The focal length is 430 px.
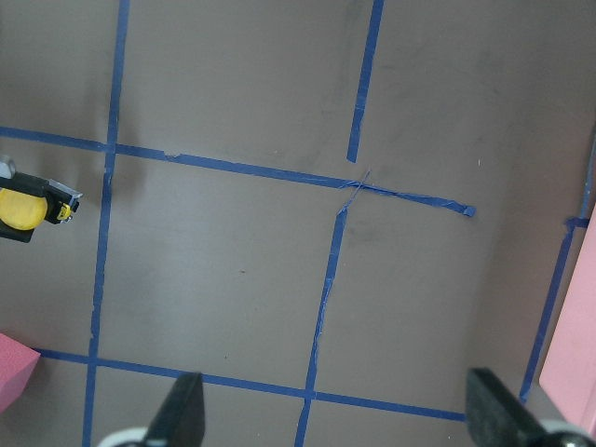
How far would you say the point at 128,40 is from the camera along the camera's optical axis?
16.58 inches

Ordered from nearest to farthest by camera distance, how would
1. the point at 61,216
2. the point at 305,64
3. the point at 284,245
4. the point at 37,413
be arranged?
the point at 61,216, the point at 305,64, the point at 284,245, the point at 37,413

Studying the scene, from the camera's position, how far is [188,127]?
0.434 meters

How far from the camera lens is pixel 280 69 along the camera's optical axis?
423 mm

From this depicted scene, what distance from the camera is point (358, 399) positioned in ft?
1.578

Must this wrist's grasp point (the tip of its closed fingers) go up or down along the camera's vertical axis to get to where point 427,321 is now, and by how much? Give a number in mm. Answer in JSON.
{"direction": "down", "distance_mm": 46}

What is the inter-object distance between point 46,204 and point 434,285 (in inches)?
14.64

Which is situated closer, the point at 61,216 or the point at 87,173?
the point at 61,216

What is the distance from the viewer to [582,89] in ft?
1.385

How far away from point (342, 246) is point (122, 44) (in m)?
0.297

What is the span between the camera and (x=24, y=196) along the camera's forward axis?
0.328 m

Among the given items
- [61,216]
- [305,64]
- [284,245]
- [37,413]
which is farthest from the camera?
[37,413]

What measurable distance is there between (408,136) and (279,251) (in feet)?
0.577

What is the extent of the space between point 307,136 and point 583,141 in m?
0.276

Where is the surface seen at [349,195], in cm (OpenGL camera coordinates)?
(5.2, 3.1, -44.4)

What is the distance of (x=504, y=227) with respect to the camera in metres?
0.447

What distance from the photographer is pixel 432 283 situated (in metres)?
0.458

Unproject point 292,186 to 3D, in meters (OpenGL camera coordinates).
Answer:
(-0.007, 0.039, -0.443)

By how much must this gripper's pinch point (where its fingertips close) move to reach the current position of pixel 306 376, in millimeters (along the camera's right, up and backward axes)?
(-4, -110, -318)

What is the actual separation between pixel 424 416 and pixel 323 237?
236 mm

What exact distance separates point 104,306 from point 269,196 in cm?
21.7

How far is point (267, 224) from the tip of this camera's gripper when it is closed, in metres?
0.299

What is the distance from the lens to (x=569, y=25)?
41.2 centimetres

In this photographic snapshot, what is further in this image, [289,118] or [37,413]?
[37,413]

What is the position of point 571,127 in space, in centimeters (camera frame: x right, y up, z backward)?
(27.1, 9.8, -42.9)

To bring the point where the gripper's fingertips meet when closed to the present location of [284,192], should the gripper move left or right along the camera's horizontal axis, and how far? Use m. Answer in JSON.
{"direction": "left", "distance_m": 0.027}

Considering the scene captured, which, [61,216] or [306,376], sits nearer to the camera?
[61,216]
